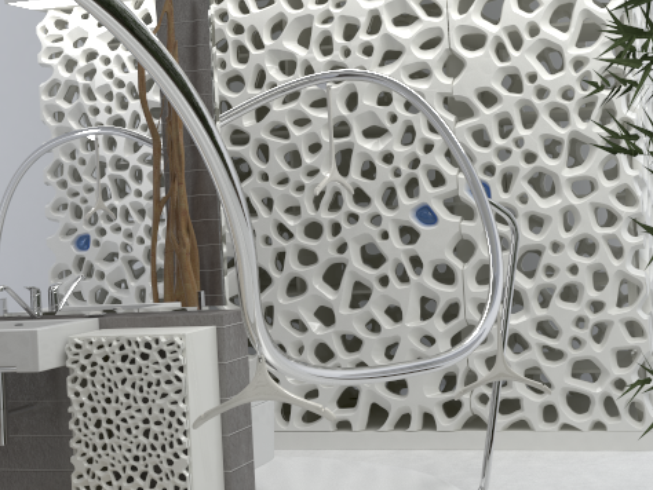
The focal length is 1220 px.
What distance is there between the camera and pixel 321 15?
6975 mm

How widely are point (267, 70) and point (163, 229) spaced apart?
2.47 m

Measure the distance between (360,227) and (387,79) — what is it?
1.17 meters

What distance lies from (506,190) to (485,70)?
53.3 inches

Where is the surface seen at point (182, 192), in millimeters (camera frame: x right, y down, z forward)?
(-554, -208, 4800)

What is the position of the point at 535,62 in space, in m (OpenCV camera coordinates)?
(1.13, -0.99, 6.53)

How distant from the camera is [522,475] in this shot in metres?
6.04

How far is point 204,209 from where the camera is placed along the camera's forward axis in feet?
15.6

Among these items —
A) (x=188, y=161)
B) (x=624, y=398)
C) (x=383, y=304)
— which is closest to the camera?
(x=188, y=161)

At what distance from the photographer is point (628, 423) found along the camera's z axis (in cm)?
641

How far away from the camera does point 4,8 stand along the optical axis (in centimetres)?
506

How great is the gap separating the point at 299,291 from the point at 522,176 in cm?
160

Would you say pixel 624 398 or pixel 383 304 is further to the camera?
pixel 383 304

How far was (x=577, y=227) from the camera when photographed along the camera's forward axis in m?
6.47

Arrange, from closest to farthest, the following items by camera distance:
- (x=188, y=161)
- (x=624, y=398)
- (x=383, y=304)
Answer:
(x=188, y=161), (x=624, y=398), (x=383, y=304)

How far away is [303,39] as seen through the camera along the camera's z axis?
7.58 m

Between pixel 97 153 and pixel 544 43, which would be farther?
pixel 544 43

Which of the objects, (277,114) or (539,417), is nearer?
(539,417)

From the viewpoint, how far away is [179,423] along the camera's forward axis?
15.4ft

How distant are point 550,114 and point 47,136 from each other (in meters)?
3.01

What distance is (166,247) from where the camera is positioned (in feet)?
15.9

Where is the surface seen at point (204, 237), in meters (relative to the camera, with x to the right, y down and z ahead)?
(-0.47, -0.03, 4.77)

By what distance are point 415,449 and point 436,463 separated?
39 cm
